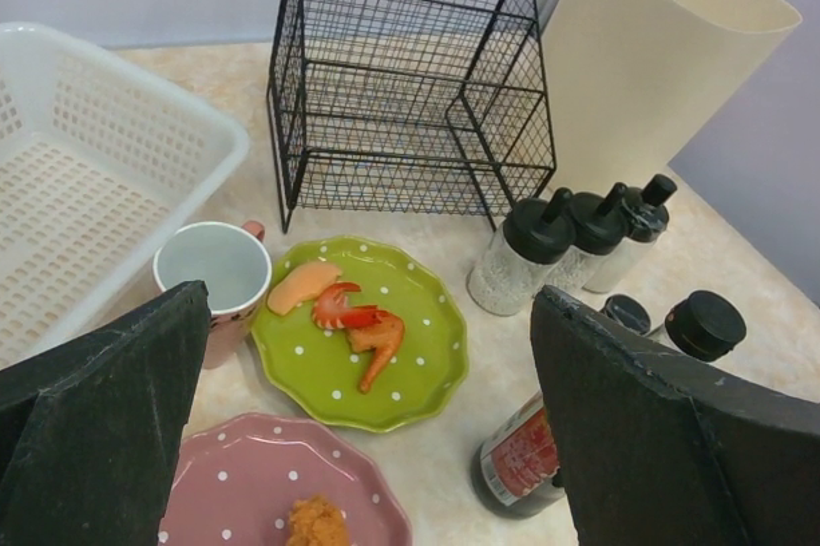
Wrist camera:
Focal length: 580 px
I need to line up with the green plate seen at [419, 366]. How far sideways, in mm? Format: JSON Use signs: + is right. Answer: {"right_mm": 48}
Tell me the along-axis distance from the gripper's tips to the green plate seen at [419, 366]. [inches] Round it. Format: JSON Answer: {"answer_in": 6}
